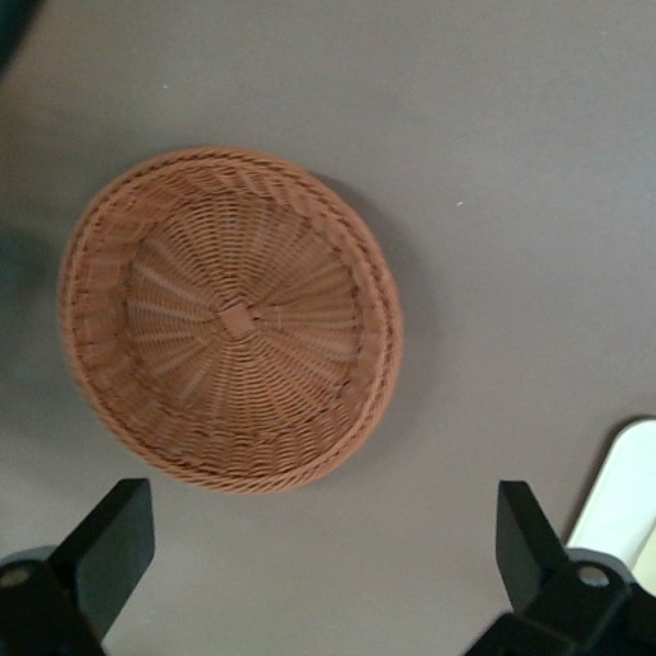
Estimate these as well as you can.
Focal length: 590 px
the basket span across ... 11in
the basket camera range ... 20in
